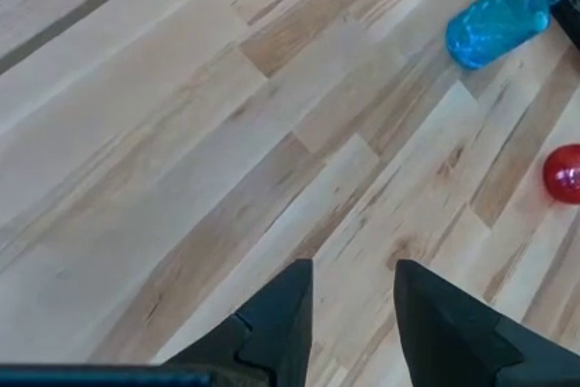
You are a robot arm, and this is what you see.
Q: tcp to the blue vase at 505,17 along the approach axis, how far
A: ~36.1 centimetres
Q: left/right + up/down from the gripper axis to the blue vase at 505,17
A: right by 16.7 centimetres, then up by 7.9 centimetres
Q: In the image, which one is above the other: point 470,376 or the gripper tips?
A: the gripper tips
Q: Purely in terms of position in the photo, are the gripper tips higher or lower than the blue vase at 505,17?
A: lower
